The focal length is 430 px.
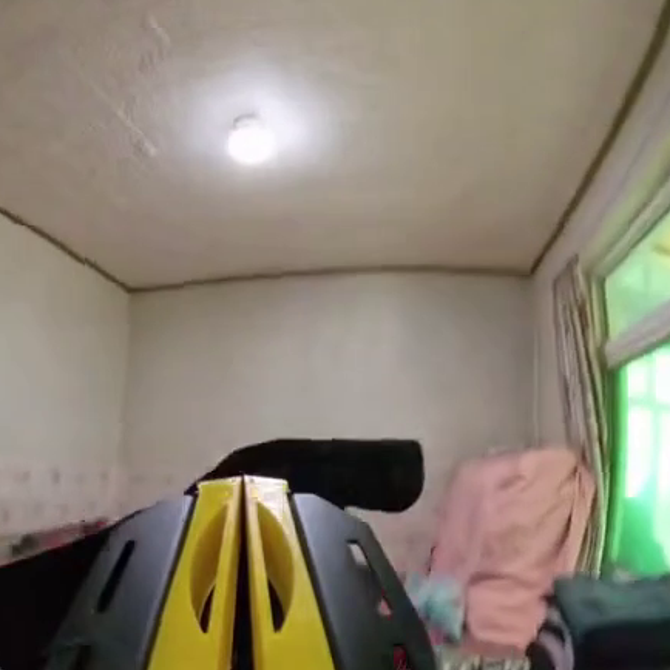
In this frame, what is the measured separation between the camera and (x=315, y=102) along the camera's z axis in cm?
175.4

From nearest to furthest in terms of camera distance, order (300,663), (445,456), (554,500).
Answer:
(300,663)
(554,500)
(445,456)

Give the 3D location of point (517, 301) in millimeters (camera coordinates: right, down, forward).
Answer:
(1225, -275, 2921)

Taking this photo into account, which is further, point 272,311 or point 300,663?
point 272,311

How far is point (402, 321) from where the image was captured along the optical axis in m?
2.99

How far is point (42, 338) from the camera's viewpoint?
95.72 inches

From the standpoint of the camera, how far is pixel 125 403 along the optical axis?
3.12 metres

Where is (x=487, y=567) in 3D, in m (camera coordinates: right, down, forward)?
(0.714, 0.942, 1.682)

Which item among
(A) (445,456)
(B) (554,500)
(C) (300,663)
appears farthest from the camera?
(A) (445,456)

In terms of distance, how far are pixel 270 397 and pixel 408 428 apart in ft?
3.12

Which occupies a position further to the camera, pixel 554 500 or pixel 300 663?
pixel 554 500

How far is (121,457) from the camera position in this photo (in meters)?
2.98

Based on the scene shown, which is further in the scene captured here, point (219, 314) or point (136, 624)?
point (219, 314)

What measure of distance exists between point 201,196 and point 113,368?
159.2 cm

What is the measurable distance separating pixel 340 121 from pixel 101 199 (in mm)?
1387

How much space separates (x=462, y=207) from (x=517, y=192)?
31.5 cm

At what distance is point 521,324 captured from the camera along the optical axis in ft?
9.41

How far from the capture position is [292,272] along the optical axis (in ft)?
10.49

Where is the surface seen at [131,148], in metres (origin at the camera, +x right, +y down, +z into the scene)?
(-0.898, -0.959, 1.930)

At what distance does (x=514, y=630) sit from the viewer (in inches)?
56.34

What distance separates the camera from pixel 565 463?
184.3cm

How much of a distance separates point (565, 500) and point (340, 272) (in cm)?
206.0

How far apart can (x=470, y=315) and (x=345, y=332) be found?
842 mm
